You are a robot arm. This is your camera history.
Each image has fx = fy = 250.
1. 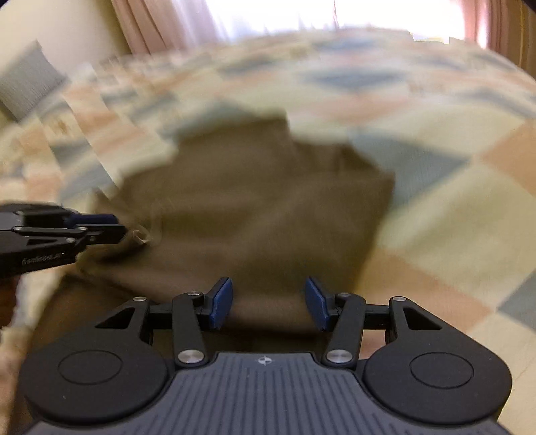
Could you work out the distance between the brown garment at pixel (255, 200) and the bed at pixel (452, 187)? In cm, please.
18.8
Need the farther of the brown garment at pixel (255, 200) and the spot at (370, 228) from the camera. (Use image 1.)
brown garment at pixel (255, 200)
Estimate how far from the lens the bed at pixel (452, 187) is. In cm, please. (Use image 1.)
18.2
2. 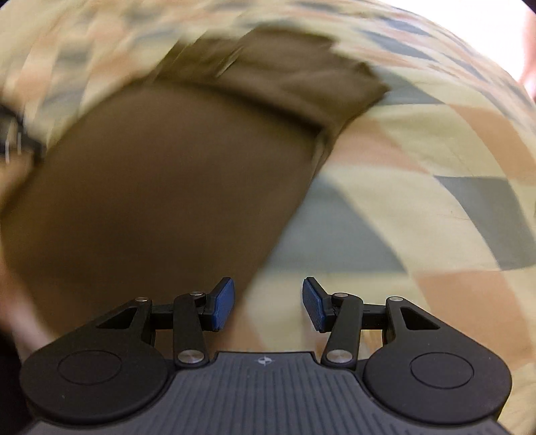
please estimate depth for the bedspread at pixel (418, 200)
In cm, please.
22.5
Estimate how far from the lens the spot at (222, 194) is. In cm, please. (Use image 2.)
21.1
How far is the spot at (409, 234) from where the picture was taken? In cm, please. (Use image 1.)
18.4
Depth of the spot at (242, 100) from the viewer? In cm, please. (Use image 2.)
28.0
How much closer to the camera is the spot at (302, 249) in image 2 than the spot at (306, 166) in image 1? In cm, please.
4.9
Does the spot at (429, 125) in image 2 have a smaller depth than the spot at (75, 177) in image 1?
Yes.
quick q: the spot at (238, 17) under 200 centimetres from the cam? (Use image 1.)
Yes.
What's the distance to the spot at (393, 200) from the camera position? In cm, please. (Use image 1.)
20.1
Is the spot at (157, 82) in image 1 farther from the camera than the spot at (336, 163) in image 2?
Yes.
